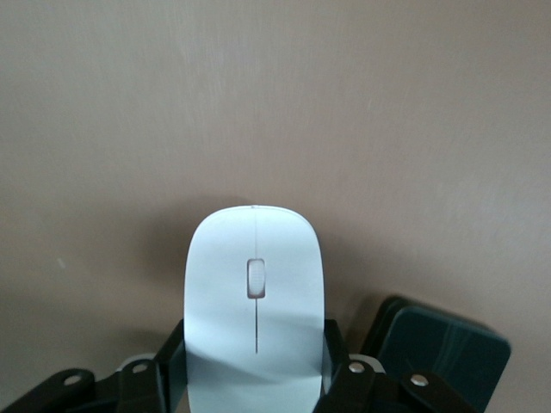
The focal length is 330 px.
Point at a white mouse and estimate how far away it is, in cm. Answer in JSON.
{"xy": [253, 296], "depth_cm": 13.2}
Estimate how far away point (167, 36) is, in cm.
14.7
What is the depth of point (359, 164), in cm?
16.6
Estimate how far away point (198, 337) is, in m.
0.130
